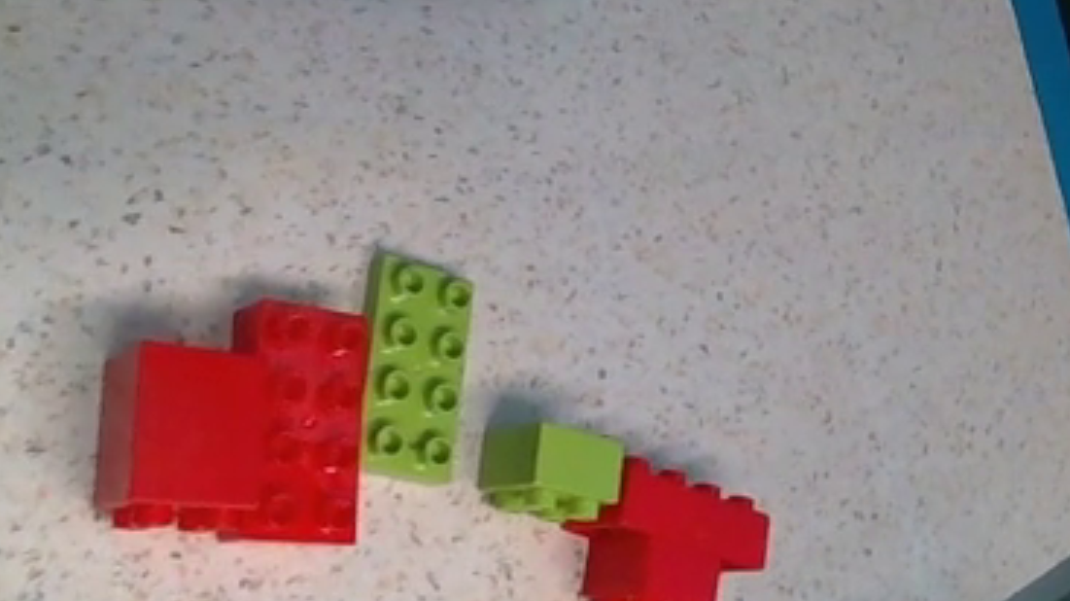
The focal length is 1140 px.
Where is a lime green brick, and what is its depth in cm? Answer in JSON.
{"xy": [418, 301], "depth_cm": 33.8}
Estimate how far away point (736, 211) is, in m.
0.443
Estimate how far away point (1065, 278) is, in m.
0.593
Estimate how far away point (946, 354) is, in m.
0.516
